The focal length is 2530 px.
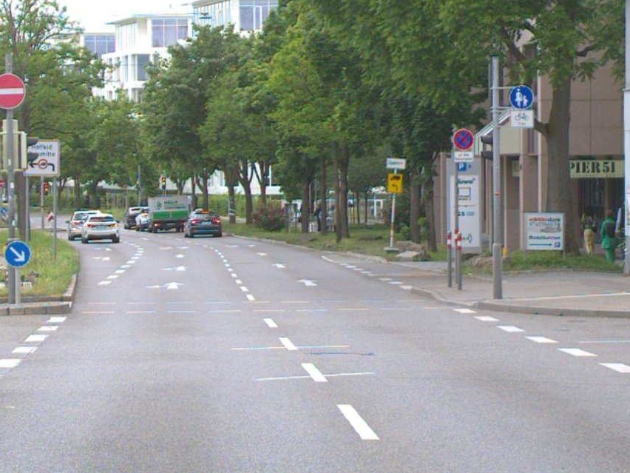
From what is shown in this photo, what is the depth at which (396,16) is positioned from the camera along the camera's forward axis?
59.9 metres

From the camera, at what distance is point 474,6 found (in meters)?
56.4

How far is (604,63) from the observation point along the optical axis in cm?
5878

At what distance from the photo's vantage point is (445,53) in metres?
58.2
